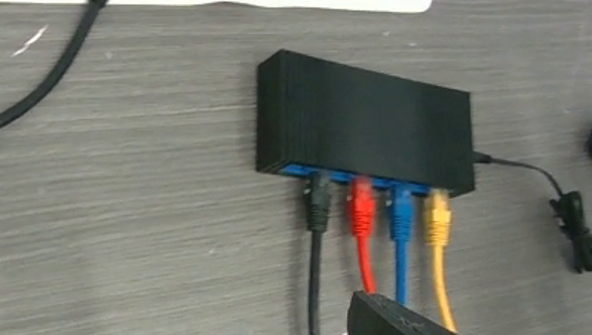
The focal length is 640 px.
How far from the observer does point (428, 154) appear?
408 mm

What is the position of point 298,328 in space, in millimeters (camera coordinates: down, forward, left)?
(91, 363, -1)

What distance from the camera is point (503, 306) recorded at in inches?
17.67

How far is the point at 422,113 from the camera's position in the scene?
16.27 inches

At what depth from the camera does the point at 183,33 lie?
0.371 metres

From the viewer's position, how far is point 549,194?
49.9cm

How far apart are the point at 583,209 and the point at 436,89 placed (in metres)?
0.171

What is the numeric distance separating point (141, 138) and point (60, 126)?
1.75 inches

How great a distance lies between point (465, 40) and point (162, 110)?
0.793ft

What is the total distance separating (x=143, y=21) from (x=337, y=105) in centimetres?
12.0

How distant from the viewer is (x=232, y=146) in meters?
0.369

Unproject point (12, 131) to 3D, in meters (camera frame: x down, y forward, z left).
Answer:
(-0.019, 0.304, 0.141)

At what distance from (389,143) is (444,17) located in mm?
137

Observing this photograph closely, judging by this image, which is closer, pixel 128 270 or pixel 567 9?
pixel 128 270

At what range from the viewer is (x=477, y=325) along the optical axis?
0.433 meters

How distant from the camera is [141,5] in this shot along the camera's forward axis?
36.1cm

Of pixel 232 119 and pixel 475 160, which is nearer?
pixel 232 119

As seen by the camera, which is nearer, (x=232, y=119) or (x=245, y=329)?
(x=245, y=329)

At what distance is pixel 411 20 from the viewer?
1.537 ft

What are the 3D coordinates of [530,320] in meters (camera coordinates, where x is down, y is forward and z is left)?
(0.104, 0.458, -0.154)

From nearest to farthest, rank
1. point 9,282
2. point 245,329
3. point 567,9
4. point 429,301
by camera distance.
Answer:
point 9,282
point 245,329
point 429,301
point 567,9

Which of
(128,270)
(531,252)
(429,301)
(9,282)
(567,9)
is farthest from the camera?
(567,9)

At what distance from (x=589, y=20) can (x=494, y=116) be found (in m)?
0.148
